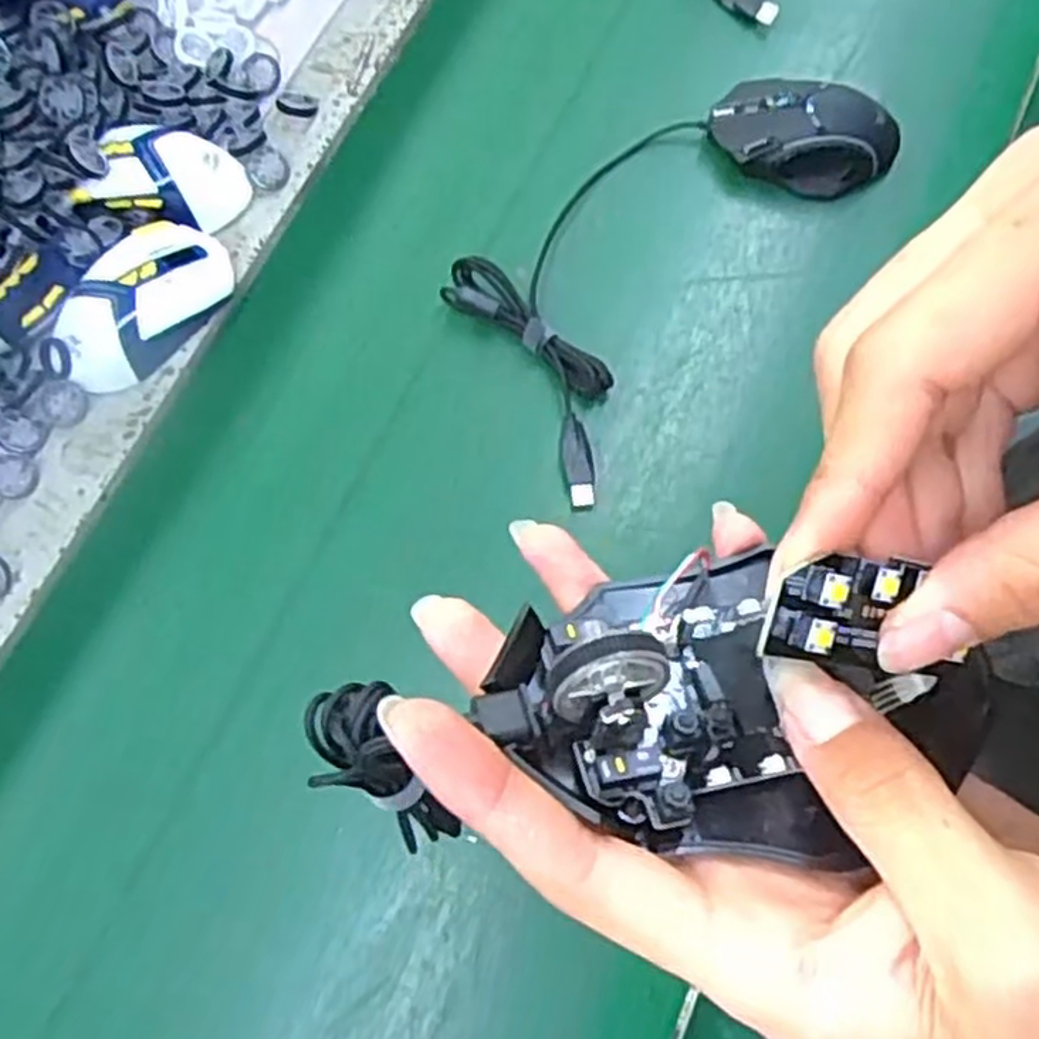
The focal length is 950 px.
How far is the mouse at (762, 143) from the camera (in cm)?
58.3
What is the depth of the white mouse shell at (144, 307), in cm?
56.4
